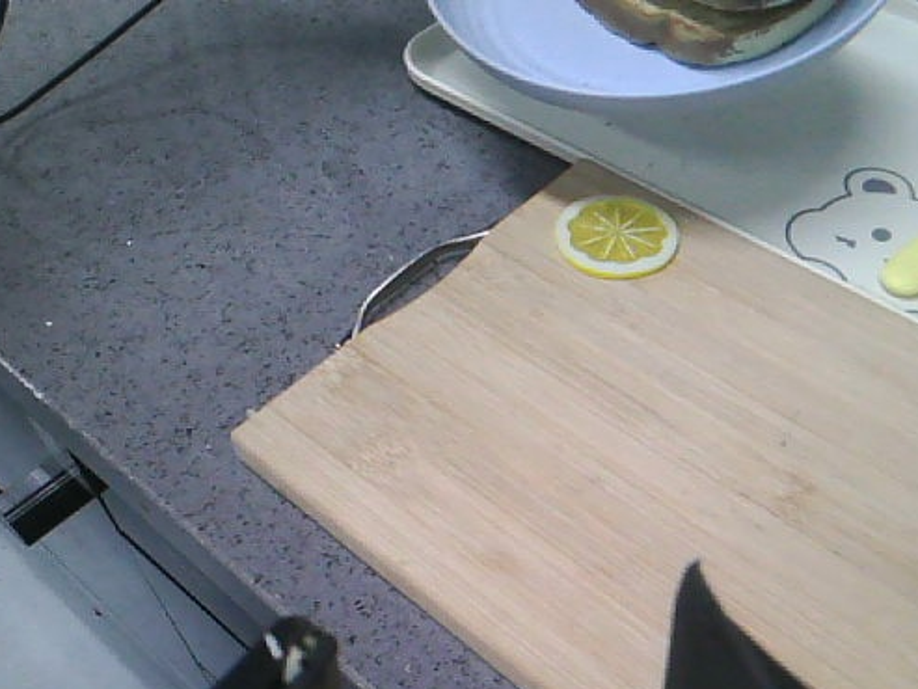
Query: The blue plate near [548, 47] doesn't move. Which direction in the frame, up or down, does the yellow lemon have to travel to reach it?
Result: Up
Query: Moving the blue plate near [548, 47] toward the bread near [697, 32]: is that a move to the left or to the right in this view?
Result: Right
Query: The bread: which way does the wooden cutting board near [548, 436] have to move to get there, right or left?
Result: Right
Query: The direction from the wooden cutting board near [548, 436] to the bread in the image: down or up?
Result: Up
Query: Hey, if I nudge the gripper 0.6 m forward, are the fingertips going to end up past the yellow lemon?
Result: Yes
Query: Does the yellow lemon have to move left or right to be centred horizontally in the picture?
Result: Left
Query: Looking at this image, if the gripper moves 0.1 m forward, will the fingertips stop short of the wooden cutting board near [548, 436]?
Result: Yes
